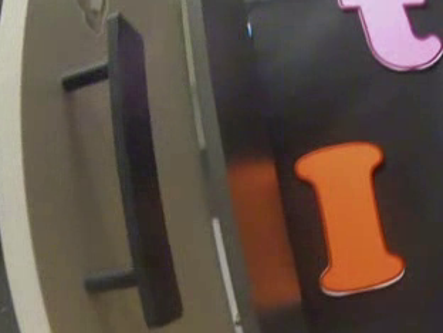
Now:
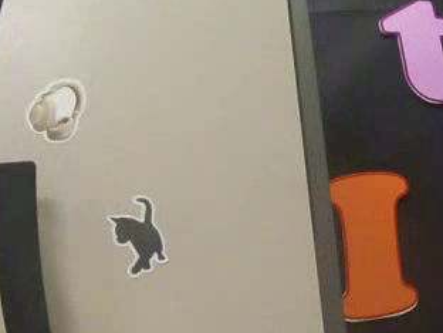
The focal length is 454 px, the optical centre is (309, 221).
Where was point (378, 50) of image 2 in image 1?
[340, 25]
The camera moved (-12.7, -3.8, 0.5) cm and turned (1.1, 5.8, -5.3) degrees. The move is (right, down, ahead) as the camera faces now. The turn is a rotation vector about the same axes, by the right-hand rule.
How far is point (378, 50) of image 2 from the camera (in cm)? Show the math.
Same point in image 1: (340, 25)
Lens distortion: too large to triangulate
Depth ~ 88.4 cm
